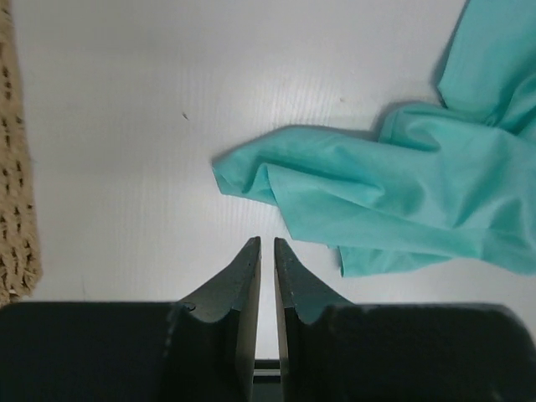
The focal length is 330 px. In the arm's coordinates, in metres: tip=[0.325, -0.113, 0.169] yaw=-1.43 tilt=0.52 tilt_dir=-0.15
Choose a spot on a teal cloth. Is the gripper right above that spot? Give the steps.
Teal cloth: pixel (444, 190)
Spot straight below the gripper: (240, 162)
Gap right in the picture ≈ 0.181 m
Gap up in the picture ≈ -0.026 m
Picture right, in the arm's axes = (cos(yaw), sin(yaw)) = (cos(-1.43), sin(-1.43)) = (0.140, -0.990)
Picture up, in the arm's axes = (-sin(yaw), cos(yaw)) = (0.990, 0.140)
Move = gap right × picture right + gap up × picture up = 0.181 × (0.140, -0.990) + (-0.026) × (0.990, 0.140) = (0.000, -0.183) m
Goal = tip + move = (0.325, -0.113) + (0.000, -0.183) = (0.325, -0.296) m
Length of the move = √(0.000² + (-0.183)²) = 0.183 m
Lined up (within 0.02 m)? 0.183 ≥ 0.02, so no
